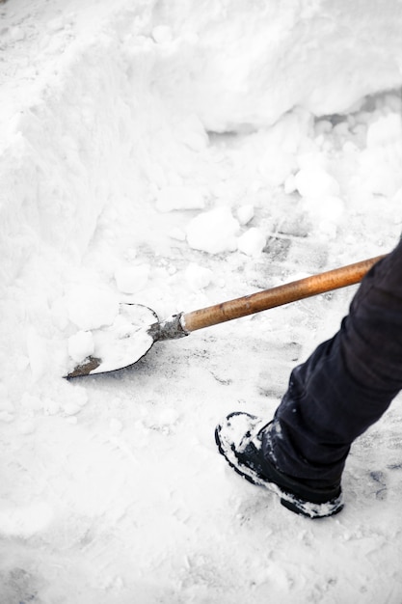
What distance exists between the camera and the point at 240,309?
5.86 ft

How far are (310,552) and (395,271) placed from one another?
0.95 meters

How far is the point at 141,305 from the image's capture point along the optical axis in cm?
219

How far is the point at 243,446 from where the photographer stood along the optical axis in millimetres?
1619

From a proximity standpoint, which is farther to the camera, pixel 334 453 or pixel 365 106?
pixel 365 106

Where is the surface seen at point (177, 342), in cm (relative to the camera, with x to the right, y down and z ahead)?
(-11, 19, 219)

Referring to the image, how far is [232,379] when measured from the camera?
6.71 feet

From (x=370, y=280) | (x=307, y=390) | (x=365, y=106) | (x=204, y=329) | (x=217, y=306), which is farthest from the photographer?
(x=365, y=106)

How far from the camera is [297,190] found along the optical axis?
9.80 ft

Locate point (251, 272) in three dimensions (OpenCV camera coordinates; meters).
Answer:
(0.27, -0.16, 2.52)

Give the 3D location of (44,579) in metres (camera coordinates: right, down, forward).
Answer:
(-0.46, 0.82, 1.39)

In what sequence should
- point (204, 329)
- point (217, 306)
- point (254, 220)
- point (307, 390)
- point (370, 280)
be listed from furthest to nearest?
point (254, 220)
point (204, 329)
point (217, 306)
point (307, 390)
point (370, 280)

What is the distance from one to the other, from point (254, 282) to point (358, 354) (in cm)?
135

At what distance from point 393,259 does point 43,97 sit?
197 cm

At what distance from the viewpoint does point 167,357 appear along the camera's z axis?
2.12 m

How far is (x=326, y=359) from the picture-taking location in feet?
4.11

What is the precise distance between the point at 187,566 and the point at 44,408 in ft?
2.58

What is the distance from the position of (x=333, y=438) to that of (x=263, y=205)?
73.4 inches

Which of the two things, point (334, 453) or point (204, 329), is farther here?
point (204, 329)

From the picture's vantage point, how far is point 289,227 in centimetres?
278

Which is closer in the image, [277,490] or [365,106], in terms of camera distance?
[277,490]

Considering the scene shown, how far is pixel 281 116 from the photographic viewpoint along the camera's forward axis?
3125mm

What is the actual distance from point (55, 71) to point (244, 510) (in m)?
2.27
